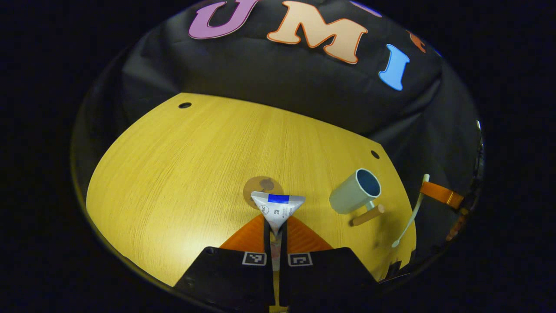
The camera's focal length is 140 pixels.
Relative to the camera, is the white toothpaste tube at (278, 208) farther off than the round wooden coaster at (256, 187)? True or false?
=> false
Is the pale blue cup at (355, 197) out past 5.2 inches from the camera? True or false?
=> true
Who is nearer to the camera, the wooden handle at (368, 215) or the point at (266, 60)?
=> the wooden handle at (368, 215)
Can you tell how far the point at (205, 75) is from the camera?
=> about 0.415 meters
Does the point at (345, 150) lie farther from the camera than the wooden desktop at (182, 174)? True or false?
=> true
